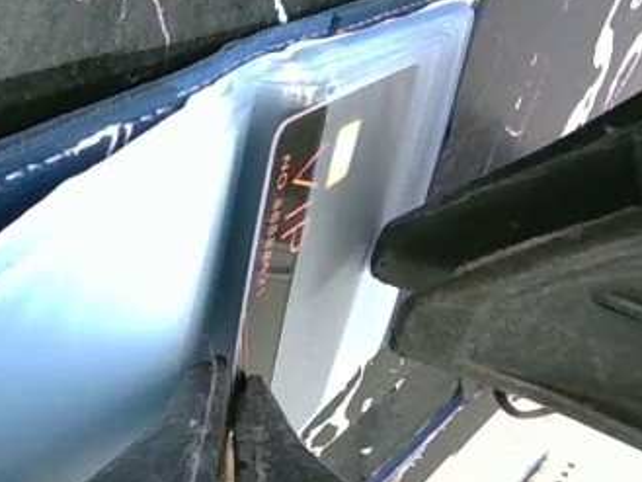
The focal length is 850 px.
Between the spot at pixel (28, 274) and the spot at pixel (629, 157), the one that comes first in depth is the spot at pixel (28, 274).
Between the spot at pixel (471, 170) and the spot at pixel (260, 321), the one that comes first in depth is the spot at pixel (260, 321).
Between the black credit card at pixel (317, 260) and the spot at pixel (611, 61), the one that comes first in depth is the black credit card at pixel (317, 260).
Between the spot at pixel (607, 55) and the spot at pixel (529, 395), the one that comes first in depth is the spot at pixel (529, 395).
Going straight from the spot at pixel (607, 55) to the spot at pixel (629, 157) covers 14.9 cm.
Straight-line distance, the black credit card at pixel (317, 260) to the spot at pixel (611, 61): 20.1 cm.
